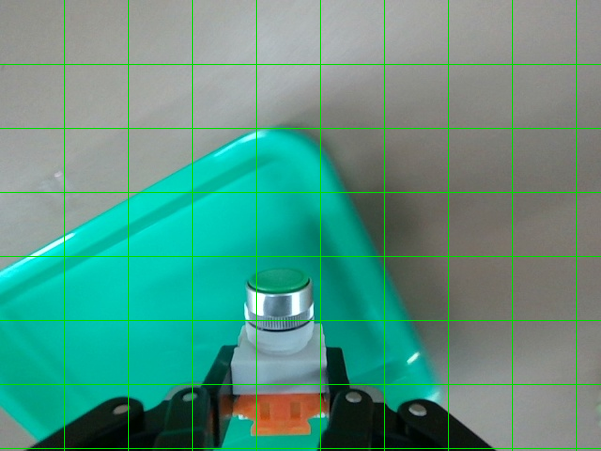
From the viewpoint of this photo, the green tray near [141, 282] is 276 millimeters away.
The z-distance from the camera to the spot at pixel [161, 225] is 258 millimeters.
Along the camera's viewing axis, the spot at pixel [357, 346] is 293 millimeters out.
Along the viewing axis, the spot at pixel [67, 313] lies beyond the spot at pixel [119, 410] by 184 millimeters.
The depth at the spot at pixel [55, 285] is 279 millimeters.
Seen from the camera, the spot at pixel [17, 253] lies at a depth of 275 millimeters.
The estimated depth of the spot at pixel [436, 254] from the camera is 267 millimeters.
